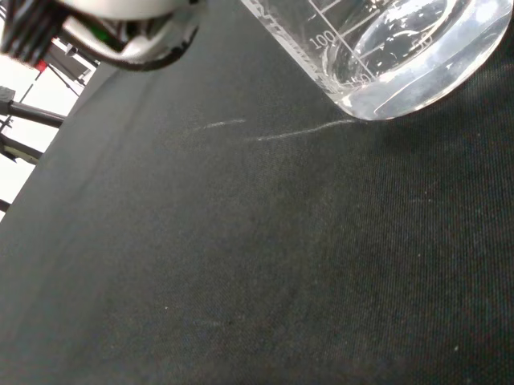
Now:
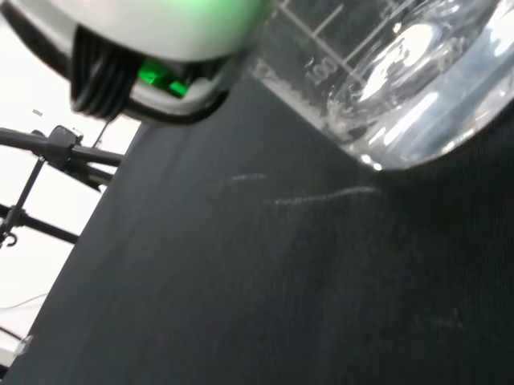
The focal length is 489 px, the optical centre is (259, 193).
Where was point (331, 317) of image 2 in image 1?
[320, 214]
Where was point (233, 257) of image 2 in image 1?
[216, 187]
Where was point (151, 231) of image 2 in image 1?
[114, 177]
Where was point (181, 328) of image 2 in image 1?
[163, 248]
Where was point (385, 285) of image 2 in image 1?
[368, 185]
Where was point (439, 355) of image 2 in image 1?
[414, 223]
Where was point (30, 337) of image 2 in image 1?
out of view
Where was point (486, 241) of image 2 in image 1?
[451, 145]
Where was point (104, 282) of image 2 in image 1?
[59, 227]
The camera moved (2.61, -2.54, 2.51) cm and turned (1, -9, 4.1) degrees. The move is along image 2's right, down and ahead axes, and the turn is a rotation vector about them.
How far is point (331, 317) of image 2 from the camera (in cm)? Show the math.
In image 1: (320, 214)
Lens distortion: small
Without the rotation = (320, 214) rotated by (-1, 9, -4.1) degrees = (402, 216)
Parallax in y = 216 - 317 = -101 px
Pixels from centre = 216 - 193 = 23 px
Depth = (focal length · move down - pixels from centre · move ahead) / parallax = (489 · (-2.54) - 23 · 2.51) / (-101) = (-1242.06 - 57.73) / (-101) = -1299.79 / (-101) = 12.9 cm
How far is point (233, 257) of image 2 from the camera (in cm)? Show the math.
In image 1: (216, 187)
Lens distortion: small
Without the rotation = (216, 187) rotated by (-1, 9, -4.1) degrees = (293, 196)
Parallax in y = 196 - 257 = -61 px
Pixels from centre = 196 - 193 = 3 px
Depth = (focal length · move down - pixels from centre · move ahead) / parallax = (489 · (-2.54) - 3 · 2.51) / (-61) = (-1242.06 - 7.53) / (-61) = -1249.59 / (-61) = 20.5 cm
